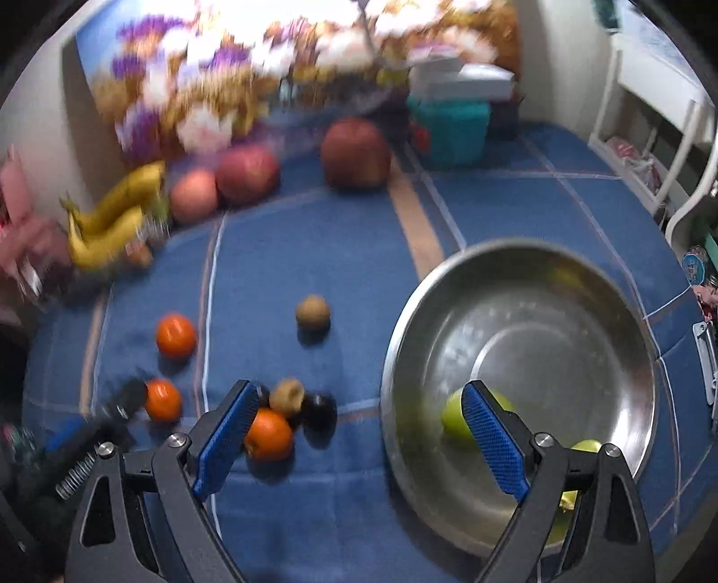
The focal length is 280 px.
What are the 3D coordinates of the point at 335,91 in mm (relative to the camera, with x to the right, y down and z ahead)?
(-27, -260, 254)

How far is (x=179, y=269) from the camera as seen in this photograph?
0.263 m

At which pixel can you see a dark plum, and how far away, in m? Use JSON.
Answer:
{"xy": [320, 411], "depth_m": 0.163}

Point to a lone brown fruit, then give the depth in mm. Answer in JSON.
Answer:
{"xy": [313, 311], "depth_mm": 193}

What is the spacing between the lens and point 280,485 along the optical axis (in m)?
0.158

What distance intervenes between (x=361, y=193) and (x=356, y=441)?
23.3cm

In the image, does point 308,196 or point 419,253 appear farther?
point 308,196

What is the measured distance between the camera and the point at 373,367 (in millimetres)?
188

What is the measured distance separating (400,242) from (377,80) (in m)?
0.218

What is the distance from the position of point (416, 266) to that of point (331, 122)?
0.742 ft

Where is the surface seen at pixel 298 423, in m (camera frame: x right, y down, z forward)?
(-0.041, 0.080, 0.178)

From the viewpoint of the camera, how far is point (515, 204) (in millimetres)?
245

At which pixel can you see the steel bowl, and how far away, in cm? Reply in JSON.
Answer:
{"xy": [560, 287], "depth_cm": 18.7}

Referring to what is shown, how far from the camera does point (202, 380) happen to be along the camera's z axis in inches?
7.92

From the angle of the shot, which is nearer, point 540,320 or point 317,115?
point 540,320

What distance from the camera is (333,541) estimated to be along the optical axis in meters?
0.134

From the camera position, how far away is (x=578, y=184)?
25.6cm

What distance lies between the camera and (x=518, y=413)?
0.161 meters

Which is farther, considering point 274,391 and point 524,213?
point 524,213

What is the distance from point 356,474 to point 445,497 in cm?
6.0
